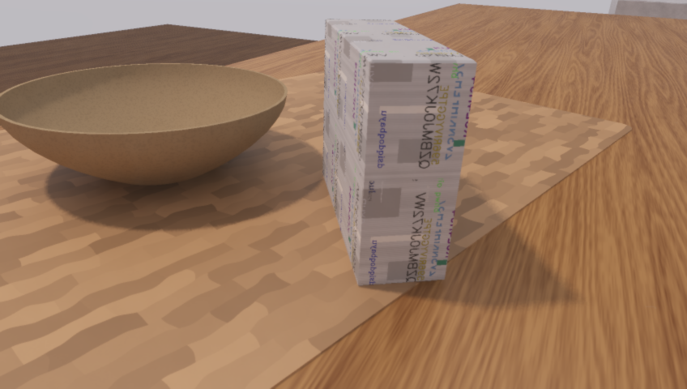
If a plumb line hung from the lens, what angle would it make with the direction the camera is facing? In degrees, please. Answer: 64°
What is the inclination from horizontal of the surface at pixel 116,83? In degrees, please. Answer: 61°
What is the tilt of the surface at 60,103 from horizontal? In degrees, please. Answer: 53°
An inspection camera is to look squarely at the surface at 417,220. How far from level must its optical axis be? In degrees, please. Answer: 0°
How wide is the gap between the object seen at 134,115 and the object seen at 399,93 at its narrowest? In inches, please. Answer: 0.9 in
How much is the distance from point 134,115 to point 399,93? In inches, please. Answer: 9.7 in
